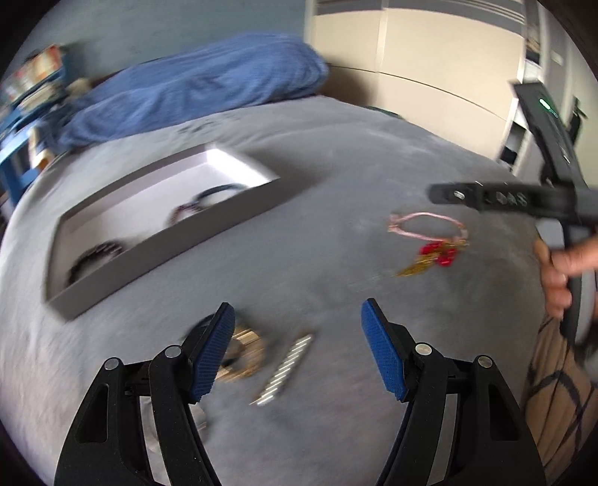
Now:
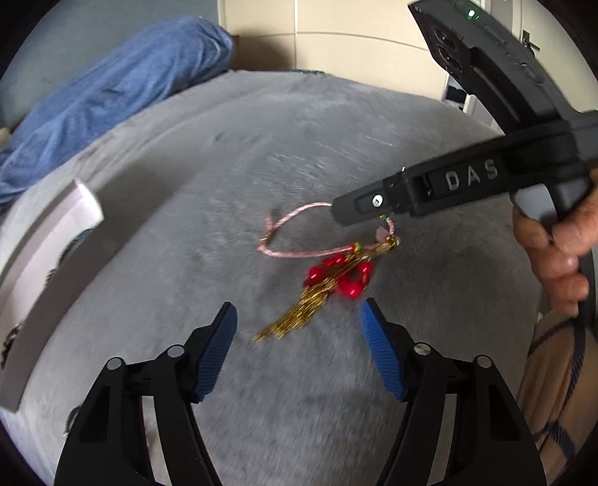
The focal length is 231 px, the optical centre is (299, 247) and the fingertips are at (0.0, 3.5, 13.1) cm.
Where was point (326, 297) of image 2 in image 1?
[432, 262]
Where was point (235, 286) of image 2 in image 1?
[379, 246]
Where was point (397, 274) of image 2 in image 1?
[465, 262]
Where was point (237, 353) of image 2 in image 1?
[383, 281]
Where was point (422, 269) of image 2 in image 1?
[478, 263]
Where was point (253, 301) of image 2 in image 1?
[392, 256]
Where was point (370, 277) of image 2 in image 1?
[453, 259]
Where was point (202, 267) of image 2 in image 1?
[354, 231]
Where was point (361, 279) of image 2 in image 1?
[451, 257]
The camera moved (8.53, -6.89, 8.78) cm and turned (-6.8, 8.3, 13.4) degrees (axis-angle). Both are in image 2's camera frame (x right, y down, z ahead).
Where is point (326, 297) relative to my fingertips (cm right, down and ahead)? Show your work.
In image 1: (432, 262)
Lens distortion: large, but it has little effect on this depth
Corrected for the turn = (432, 262) rotated by (6.8, -8.3, -13.4) degrees = (388, 209)
Shift in y = 209 − 297 = -88 px
Pixels from centre = 209 − 247 = -38 px
Depth = (focal length × move down − pixels from centre × move ahead) ÷ shift = (231 × (-6.89) − (-38) × 8.78) ÷ (-88) = (-1591.59 − (-333.64)) ÷ (-88) = -1257.95 ÷ (-88) = 14.3 cm
Right of the camera = (x − centre x) × depth ÷ focal length = (326 − 299) × 14.3 ÷ 231 = 1.7 cm
Down from the camera = (y − centre y) × depth ÷ focal length = (297 − 247) × 14.3 ÷ 231 = 3.1 cm
Offset = (right, down, depth) − fingertips = (1.7, 3.1, 14.3) − (0.0, 3.5, 13.1) = (1.7, -0.4, 1.2) cm
Would the fingertips close on that exact spot? maybe
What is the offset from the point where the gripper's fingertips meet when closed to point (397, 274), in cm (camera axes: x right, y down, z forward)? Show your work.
In image 1: (465, 262)
Lens distortion: too large to triangulate
Depth ≈ 14.4 cm
Right of the camera ≈ 6.6 cm
Down from the camera ≈ 1.8 cm
Offset = (right, down, depth) − fingertips = (6.6, 1.8, 14.4) − (0.0, 3.5, 13.1) = (6.6, -1.7, 1.3) cm
Would the fingertips close on that exact spot? no
